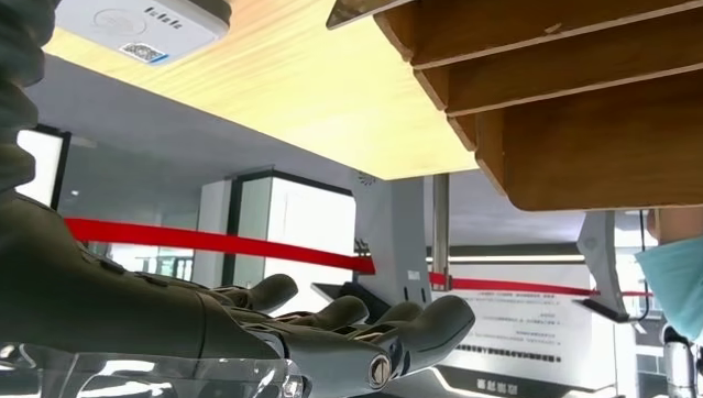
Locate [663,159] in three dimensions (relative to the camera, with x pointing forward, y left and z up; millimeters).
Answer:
(185, -123, 15)

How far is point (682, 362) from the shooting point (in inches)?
66.97

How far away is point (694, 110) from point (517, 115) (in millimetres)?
68

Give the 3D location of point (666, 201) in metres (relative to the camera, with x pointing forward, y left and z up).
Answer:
(0.181, -0.121, -0.001)

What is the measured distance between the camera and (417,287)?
5.266 feet

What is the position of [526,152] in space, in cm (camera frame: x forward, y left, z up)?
(21.5, -8.0, 2.1)

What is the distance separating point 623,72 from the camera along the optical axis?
5.88 inches

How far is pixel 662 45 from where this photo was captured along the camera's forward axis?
0.474 ft

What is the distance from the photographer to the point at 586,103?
205 millimetres

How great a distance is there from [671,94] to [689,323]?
2.479 feet

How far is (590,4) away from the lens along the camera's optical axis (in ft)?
0.447

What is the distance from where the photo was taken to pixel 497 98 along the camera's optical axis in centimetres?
17.2

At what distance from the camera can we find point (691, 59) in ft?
0.456

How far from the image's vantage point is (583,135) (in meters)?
0.203
